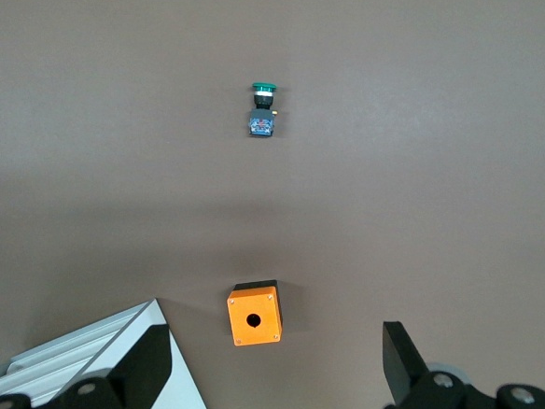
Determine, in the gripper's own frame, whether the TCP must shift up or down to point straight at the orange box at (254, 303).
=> down
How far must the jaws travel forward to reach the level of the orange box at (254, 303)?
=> around 37.2 cm
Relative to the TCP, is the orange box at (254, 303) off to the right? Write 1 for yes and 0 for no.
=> 0
